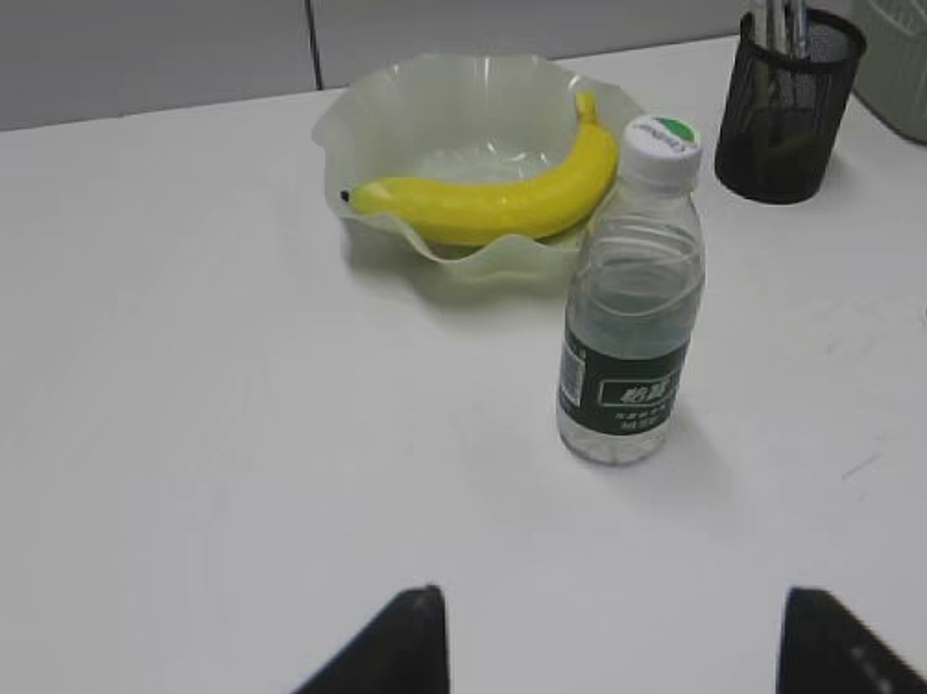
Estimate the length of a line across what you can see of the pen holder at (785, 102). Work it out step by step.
True size: about 7.5 cm
Opposite edges: (727, 94), (841, 116)
Size in pixels = sqrt((841 - 727)^2 + (116 - 94)^2) = 116 px
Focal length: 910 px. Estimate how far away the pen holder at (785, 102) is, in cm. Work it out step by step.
Depth = focal length * true size / size in pixels = 910 * 7.5 / 116 = 58.8 cm
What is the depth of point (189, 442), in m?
0.440
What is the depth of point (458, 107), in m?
0.614
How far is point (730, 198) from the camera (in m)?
0.621
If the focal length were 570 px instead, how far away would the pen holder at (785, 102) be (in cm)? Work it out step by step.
Depth = focal length * true size / size in pixels = 570 * 7.5 / 116 = 36.9 cm
